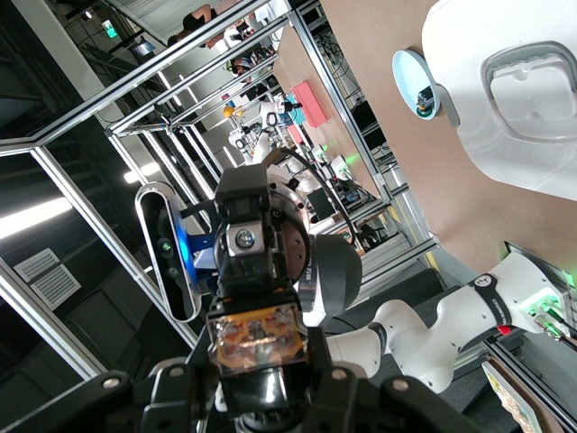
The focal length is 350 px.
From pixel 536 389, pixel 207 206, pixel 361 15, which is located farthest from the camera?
pixel 536 389

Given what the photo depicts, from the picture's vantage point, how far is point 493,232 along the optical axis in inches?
36.91

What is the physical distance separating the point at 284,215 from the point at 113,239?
4.200 ft

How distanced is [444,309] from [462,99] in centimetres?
56.5

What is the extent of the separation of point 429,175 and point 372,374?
69.6 cm

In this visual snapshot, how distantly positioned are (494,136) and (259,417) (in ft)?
1.345

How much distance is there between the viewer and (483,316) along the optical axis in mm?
798

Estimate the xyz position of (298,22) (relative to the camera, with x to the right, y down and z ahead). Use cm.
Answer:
(4.3, -103.5, 183.2)

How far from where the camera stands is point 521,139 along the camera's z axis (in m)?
0.365

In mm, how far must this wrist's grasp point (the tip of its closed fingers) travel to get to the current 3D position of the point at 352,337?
693

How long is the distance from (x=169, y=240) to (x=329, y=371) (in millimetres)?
202

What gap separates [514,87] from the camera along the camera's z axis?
1.097ft

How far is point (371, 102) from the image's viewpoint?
1336 millimetres

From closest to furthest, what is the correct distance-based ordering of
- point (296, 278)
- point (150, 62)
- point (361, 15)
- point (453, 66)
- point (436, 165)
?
point (296, 278), point (453, 66), point (361, 15), point (436, 165), point (150, 62)

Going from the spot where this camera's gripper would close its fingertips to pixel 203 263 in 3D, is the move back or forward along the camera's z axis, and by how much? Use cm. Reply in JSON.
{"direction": "forward", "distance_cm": 16.9}

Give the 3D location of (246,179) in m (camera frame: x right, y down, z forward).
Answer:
(-0.022, -0.019, 0.174)

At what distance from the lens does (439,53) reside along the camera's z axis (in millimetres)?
421

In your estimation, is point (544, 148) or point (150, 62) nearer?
point (544, 148)

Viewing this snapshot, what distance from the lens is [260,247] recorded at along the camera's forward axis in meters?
0.149

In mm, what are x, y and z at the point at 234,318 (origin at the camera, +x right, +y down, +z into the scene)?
(-21, 38, 132)

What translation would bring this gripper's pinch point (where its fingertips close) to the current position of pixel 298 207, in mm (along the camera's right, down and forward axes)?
(18, -70, 151)

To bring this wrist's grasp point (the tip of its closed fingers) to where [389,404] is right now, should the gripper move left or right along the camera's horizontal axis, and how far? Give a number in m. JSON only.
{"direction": "right", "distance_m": 0.040}

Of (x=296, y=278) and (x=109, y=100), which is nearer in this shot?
(x=296, y=278)

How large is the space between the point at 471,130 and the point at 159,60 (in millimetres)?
1159

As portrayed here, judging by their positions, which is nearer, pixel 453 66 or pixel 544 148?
pixel 544 148

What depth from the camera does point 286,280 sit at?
6.04 inches

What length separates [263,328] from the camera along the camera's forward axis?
0.131m
